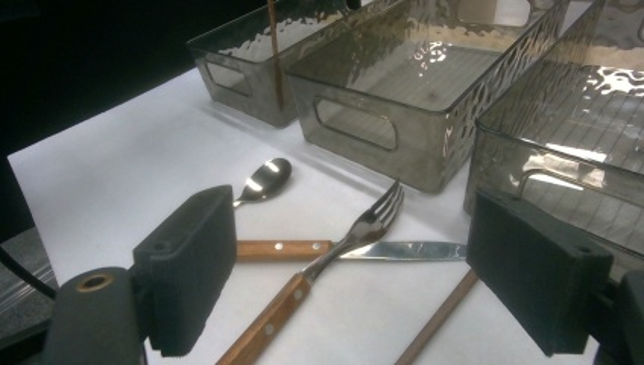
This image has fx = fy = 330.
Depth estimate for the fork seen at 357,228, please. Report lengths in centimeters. 22.7 cm
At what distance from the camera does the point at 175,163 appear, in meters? 0.350 m
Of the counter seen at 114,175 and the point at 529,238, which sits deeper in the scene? The counter seen at 114,175
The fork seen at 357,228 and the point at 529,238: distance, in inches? 6.1 in
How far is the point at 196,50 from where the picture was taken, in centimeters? 38.5 cm
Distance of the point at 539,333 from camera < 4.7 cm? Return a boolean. False
